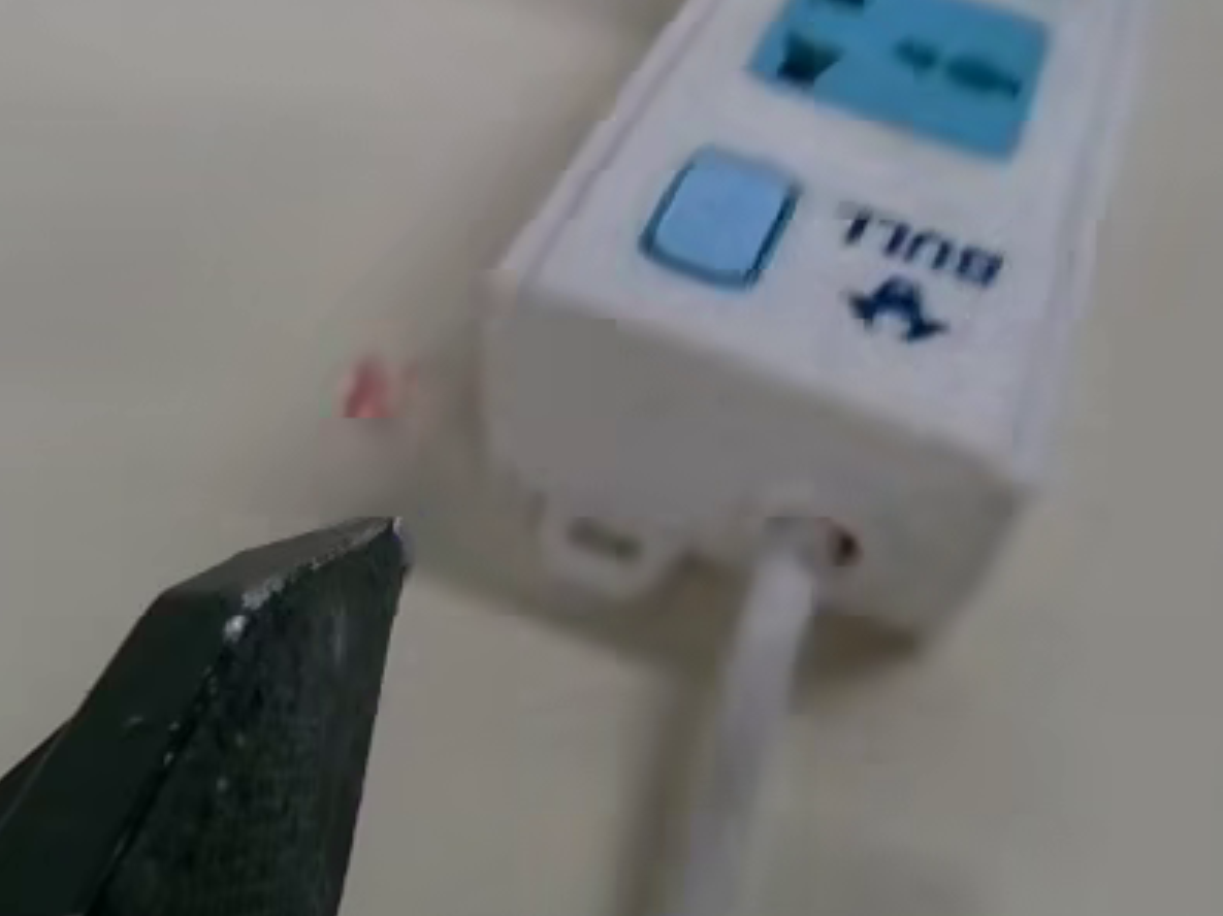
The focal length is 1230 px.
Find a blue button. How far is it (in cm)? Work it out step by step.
Pixel: (719, 221)
Edges: (671, 193), (776, 245)
Size in pixels = sqrt((776 - 671)^2 + (245 - 193)^2) = 117 px
Actual size ≈ 1.2 cm
Depth = focal length * actual size / size in pixels = 1230 * 1.2 / 117 = 12.6 cm
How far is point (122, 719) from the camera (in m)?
0.064
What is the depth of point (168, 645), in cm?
6.9
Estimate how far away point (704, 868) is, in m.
0.116
